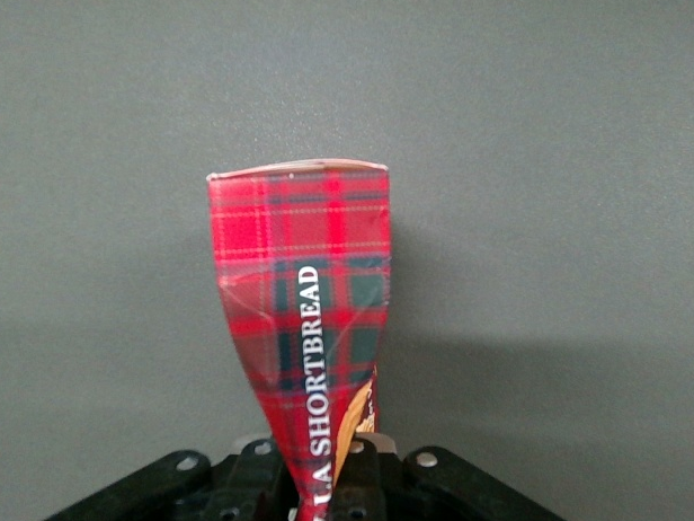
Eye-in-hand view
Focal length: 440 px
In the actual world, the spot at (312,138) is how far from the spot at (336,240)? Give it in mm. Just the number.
121
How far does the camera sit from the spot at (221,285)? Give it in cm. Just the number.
9.1
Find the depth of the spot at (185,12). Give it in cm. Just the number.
20.6
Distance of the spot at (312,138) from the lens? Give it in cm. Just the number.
20.3
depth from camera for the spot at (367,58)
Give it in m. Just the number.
0.202
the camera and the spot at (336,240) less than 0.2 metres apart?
yes
